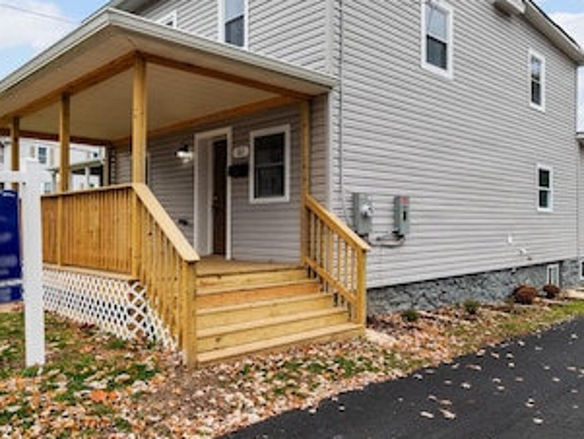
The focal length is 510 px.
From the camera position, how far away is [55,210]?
8.45 metres

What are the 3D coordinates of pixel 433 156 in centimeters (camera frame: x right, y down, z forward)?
(265, -117, 901)

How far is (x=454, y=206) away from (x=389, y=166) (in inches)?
80.1

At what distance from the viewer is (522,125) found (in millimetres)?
11279

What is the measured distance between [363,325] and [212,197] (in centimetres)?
430

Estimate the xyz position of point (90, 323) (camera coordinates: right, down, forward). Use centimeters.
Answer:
(-257, 135, 745)

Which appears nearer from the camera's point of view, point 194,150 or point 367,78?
point 367,78

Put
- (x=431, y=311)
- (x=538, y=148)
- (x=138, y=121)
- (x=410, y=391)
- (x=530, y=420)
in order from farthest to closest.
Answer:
(x=538, y=148) → (x=431, y=311) → (x=138, y=121) → (x=410, y=391) → (x=530, y=420)

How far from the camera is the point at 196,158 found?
1021 cm

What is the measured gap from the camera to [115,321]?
684 centimetres

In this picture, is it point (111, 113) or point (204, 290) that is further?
point (111, 113)

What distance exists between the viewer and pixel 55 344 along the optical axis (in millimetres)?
6555

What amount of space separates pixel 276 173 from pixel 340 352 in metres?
3.37

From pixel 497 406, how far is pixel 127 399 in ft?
11.0

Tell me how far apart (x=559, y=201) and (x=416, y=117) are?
6606 millimetres

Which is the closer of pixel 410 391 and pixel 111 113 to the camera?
pixel 410 391

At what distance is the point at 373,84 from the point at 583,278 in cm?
1021

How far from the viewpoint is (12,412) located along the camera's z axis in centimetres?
457

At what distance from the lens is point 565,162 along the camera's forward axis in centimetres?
1302

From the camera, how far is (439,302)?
30.8ft

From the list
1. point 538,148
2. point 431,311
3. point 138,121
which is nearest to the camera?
point 138,121

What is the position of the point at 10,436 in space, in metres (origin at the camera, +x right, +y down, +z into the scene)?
(-1.94, 1.53, 4.16)

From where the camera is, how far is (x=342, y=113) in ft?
24.9
